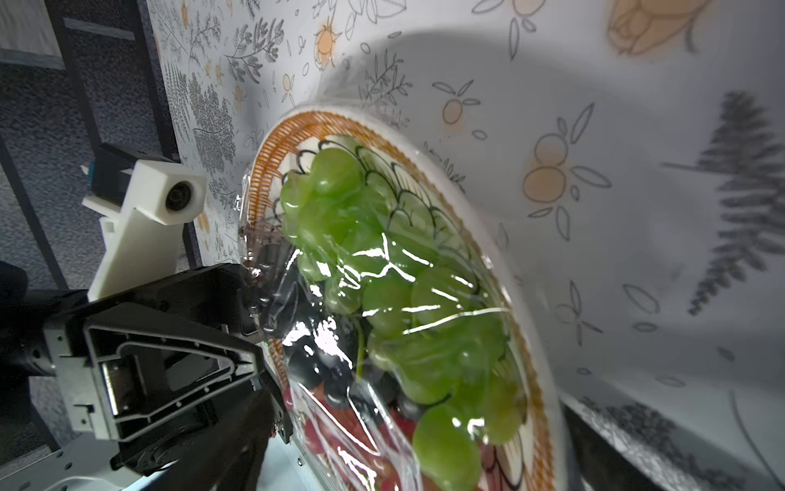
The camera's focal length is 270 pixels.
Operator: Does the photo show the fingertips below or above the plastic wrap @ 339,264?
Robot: below
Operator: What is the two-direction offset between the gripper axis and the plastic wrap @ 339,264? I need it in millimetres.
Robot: left: 24, then up: 33
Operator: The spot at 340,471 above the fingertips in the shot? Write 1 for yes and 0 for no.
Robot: 0
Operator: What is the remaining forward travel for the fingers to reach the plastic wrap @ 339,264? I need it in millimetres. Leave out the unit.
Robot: 32
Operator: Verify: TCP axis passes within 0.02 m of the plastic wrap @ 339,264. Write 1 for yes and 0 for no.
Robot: 0
